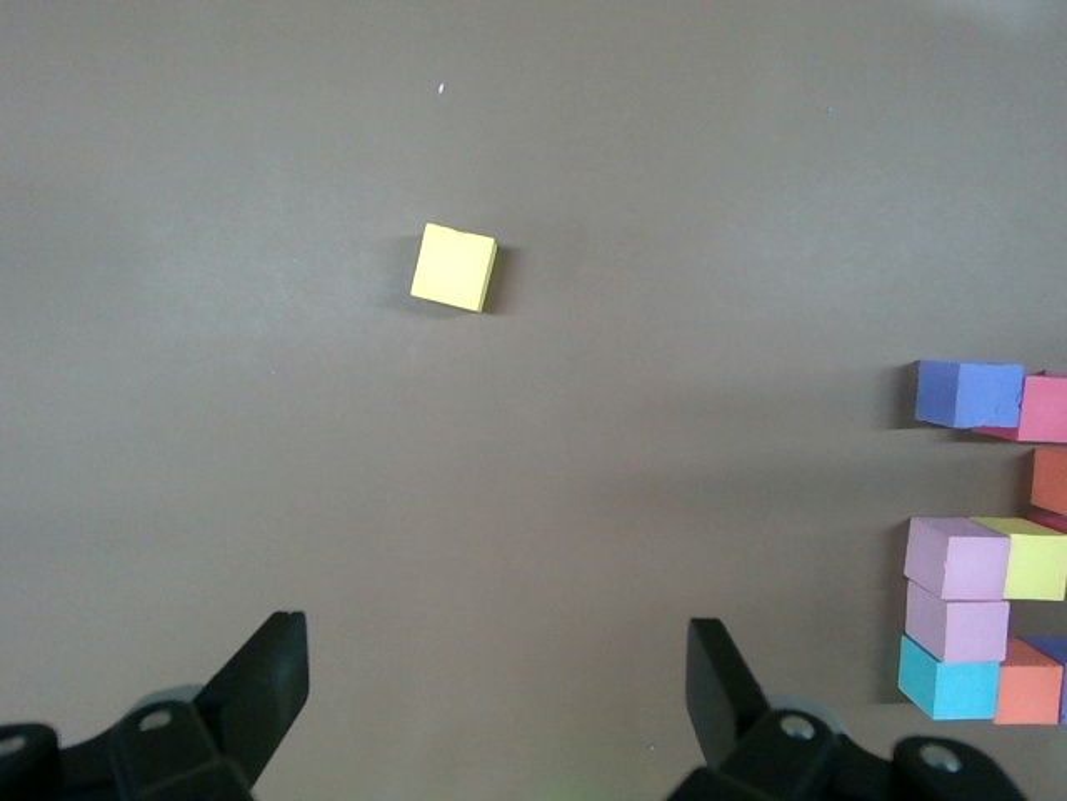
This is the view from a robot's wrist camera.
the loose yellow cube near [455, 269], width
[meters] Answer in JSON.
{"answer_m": 0.063}
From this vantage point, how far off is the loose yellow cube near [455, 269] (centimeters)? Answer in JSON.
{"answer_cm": 54.9}
